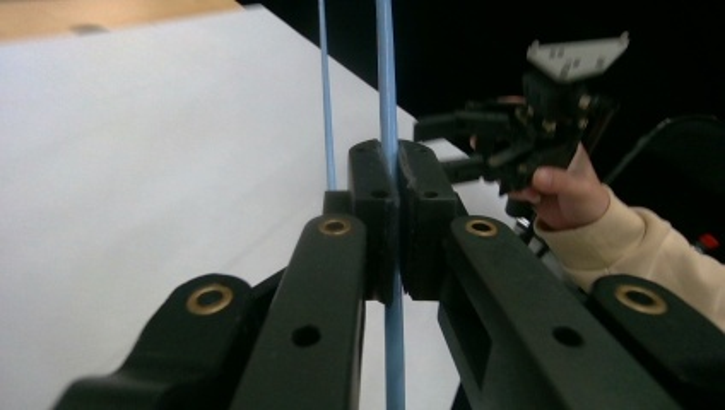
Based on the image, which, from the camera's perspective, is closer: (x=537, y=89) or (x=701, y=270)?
(x=537, y=89)

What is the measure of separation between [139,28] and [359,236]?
0.485 meters

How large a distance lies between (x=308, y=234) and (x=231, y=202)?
0.271m

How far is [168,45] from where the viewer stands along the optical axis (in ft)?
1.413

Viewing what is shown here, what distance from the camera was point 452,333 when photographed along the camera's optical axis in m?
0.081

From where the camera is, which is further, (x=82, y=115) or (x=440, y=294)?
(x=82, y=115)

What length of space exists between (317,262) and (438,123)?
31.0cm

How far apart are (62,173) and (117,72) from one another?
0.143 metres

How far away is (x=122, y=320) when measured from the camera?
234 millimetres

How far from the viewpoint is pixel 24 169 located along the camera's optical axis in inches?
10.63

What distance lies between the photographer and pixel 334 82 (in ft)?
1.726

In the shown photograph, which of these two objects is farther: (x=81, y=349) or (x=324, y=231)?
(x=81, y=349)

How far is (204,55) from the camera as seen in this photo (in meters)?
0.445

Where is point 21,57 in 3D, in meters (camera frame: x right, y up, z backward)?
(-0.308, 0.134, -0.333)

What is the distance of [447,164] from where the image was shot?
313 millimetres

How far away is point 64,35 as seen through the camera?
15.60 inches

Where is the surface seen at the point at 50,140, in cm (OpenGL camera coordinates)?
(-24.8, 5.1, -29.2)

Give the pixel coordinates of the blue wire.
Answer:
(387,84)
